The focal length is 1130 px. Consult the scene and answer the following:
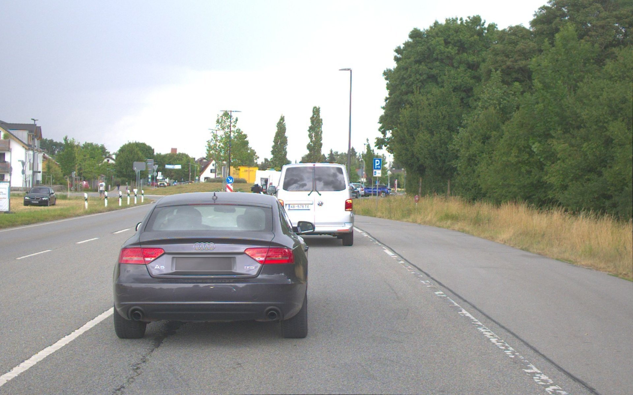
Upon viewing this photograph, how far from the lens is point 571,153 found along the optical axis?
40.3m

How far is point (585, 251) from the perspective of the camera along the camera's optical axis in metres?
26.4

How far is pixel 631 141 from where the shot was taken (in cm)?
3472

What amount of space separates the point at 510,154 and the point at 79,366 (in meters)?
37.7

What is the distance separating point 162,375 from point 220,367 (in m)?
0.58

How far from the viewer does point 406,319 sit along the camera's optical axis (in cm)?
1245

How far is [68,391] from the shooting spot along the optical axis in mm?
8245

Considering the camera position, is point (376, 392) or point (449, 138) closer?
point (376, 392)

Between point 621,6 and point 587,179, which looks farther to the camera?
point 621,6

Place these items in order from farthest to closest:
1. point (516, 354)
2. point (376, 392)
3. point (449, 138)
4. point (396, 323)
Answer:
point (449, 138) > point (396, 323) > point (516, 354) > point (376, 392)

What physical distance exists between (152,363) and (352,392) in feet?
6.77

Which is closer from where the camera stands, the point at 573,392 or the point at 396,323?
the point at 573,392

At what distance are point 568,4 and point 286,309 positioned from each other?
187 ft

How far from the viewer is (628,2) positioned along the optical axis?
66198mm

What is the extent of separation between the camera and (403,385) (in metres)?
8.45

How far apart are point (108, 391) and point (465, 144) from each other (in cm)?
5641

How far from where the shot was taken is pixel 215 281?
9.57 metres

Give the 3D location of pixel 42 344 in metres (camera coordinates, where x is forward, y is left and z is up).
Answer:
(10.64, 2.56, -1.42)

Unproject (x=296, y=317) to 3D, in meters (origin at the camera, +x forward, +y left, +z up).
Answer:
(9.98, 0.16, -1.09)

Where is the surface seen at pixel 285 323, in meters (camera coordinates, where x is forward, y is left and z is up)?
(9.97, 0.26, -1.14)

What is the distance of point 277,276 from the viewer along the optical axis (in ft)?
32.1

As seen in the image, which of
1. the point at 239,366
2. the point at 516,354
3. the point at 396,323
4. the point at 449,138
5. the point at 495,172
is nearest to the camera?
the point at 239,366

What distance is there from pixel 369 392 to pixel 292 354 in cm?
194
